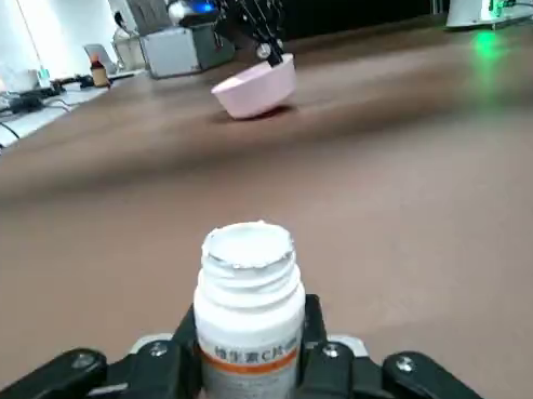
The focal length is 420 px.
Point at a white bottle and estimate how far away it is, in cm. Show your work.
Location: (249, 292)
Edge pixels: (196, 325), (302, 325)
Size in the image = 302 − 196 = 106 px
Actual size ≈ 3.0 cm
Distance from the camera = focal length × actual size / size in the image = 420 × 3.0 / 106 = 11.9 cm
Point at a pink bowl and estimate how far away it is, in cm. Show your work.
Location: (258, 89)
Edge pixels: (224, 105), (294, 73)
Size in the image = √((294 − 224)² + (105 − 73)²) = 77 px
Actual size ≈ 10.1 cm
Distance from the camera = focal length × actual size / size in the image = 420 × 10.1 / 77 = 55.1 cm
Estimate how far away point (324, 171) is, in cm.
34.9
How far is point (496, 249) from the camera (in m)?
0.21
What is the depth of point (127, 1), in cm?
116.4
